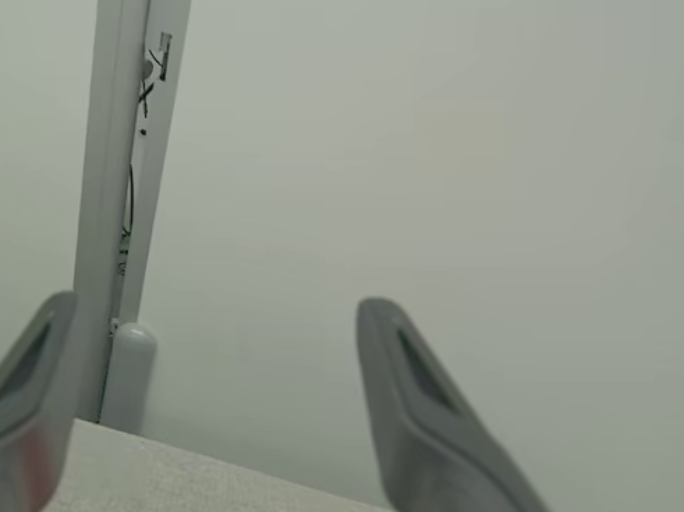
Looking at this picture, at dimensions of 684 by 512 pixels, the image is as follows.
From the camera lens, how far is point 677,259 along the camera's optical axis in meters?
0.568

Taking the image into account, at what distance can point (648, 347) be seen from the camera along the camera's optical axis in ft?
1.973

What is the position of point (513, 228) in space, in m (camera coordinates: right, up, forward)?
(0.130, 0.022, 0.559)

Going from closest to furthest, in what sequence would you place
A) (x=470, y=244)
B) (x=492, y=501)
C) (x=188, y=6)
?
(x=492, y=501) → (x=188, y=6) → (x=470, y=244)

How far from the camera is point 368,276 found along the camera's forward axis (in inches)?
22.84

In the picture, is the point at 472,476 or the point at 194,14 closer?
the point at 472,476

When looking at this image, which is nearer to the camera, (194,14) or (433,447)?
(433,447)

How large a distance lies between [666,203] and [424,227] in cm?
17.5

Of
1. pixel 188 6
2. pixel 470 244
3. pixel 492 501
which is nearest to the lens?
pixel 492 501

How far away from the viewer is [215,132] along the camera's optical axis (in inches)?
20.83

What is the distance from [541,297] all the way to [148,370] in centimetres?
35.6

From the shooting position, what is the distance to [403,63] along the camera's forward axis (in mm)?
505

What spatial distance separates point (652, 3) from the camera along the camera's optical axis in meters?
0.486

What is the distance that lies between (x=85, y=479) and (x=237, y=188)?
0.953 ft

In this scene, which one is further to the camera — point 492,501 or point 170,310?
point 170,310

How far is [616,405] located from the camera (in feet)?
2.063

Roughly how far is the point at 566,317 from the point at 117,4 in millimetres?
433

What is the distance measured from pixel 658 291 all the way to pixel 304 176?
0.966 feet

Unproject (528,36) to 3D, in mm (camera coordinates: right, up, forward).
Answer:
(125, 151, 496)

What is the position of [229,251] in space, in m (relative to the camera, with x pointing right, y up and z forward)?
(-0.097, 0.005, 0.575)

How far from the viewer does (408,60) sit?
50.4 cm

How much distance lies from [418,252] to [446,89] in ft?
0.429

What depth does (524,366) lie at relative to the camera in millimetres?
614
